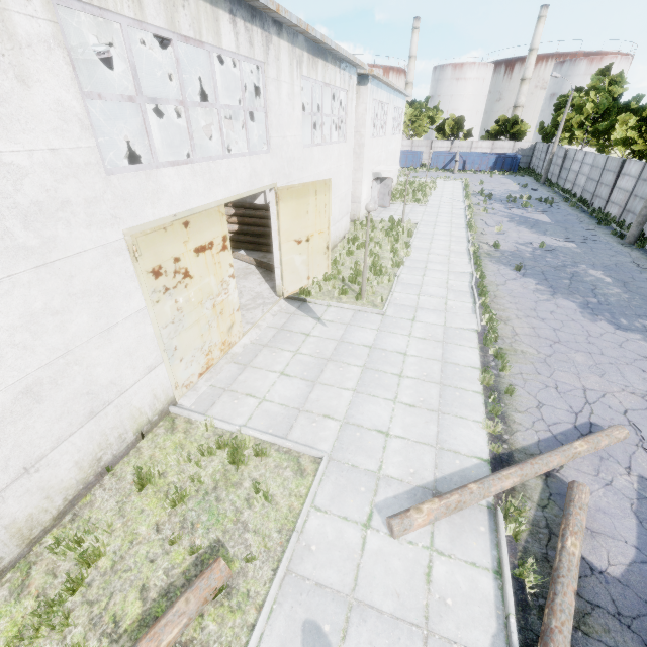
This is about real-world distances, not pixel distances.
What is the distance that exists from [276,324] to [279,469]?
5.35 metres

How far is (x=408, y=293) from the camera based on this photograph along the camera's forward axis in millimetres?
12672

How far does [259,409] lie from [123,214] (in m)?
4.71

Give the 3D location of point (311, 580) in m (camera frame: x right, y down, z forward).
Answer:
(-0.17, 3.71, 4.66)

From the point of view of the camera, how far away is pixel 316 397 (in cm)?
780

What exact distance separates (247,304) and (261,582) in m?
8.43

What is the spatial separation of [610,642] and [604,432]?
3.71 metres

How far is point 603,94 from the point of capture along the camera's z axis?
33.6 m

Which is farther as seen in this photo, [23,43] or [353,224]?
[353,224]

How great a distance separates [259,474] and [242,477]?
32 centimetres

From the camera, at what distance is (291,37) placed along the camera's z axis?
9.47 metres

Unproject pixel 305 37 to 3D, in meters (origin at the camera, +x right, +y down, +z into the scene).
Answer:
(-0.56, -9.06, 10.27)

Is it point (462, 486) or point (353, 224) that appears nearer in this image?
point (462, 486)

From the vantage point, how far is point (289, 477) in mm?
6027

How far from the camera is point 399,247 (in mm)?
17156

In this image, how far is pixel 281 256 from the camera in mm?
11188

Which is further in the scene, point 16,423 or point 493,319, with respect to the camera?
point 493,319

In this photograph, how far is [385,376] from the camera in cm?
848

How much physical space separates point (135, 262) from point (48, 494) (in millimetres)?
3969

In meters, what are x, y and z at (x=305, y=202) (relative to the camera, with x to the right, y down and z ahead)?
(-0.61, -4.19, 11.21)

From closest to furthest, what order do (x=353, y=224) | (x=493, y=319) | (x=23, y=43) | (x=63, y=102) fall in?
(x=23, y=43) < (x=63, y=102) < (x=493, y=319) < (x=353, y=224)

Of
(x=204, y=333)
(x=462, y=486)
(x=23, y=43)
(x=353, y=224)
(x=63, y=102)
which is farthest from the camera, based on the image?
(x=353, y=224)

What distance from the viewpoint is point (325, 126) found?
17.1m
